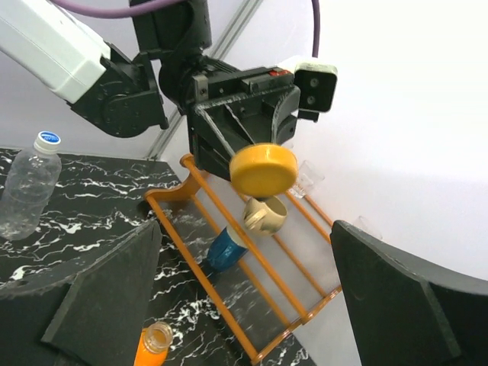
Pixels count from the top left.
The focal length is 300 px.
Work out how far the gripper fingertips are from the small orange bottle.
0.367 m
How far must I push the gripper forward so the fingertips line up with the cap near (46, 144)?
0.248 m
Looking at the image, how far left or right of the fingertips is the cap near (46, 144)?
left: 0.292 m
